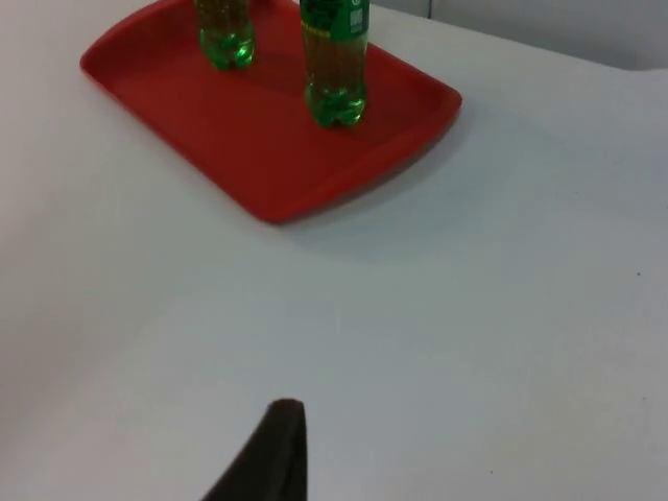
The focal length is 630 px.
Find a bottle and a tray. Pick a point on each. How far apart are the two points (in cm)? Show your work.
Bottle: at (335, 25), depth ~ 54.2 cm
Tray: at (242, 124), depth ~ 63.2 cm
Difference across the image ~ 11.1 cm
Depth difference = 63.2 - 54.2 = 9.0 cm
Straight-line distance = sqrt(difference across the image**2 + depth difference**2) = sqrt(11.1**2 + 9.0**2) = 14.3 cm
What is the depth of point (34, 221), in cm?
55.5
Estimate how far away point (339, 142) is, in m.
0.609
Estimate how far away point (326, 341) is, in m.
0.463
